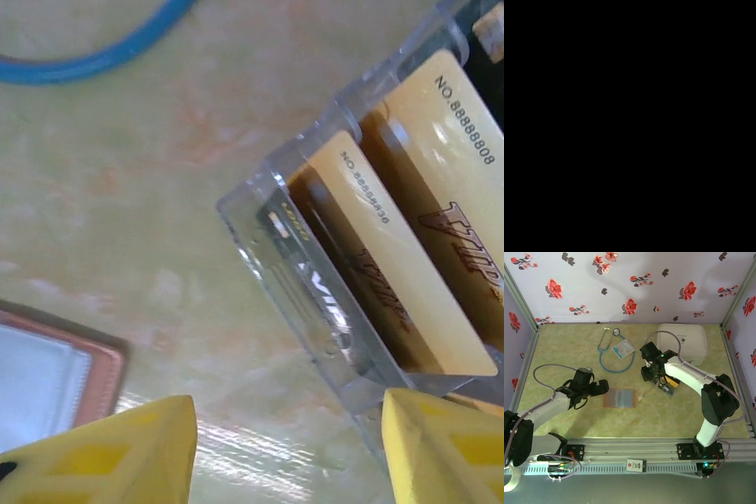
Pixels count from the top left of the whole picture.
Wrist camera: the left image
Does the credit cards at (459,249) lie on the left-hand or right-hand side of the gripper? right
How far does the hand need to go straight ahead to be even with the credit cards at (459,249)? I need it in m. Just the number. 0.041
